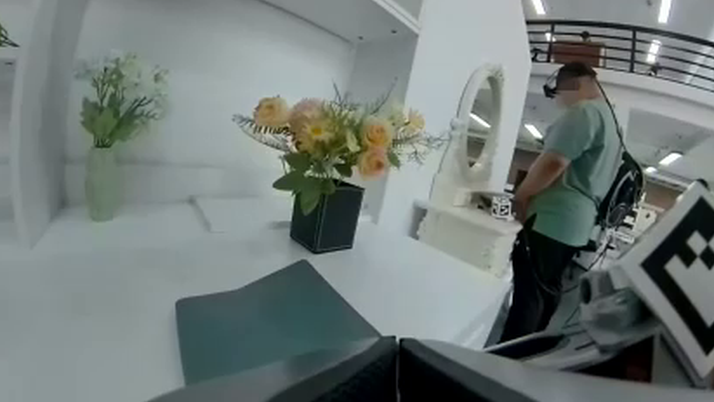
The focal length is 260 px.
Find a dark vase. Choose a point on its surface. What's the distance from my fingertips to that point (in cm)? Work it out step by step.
Where the fingertips would meet: at (411, 329), depth ≈ 11.0 cm
Dark vase: at (325, 228), depth ≈ 42.7 cm
Ahead = object depth - fingertip depth = 42.7 - 11.0 = 31.7 cm
Right of the fingertips ≈ -12.1 cm
Down from the fingertips ≈ -2.0 cm
Straight-line distance = √(ahead² + right² + down²) = √(31.7² + (-12.1)² + (-2.0)²) = 34.0 cm
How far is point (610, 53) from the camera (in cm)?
303.2
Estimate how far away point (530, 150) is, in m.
5.036
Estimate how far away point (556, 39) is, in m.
3.515
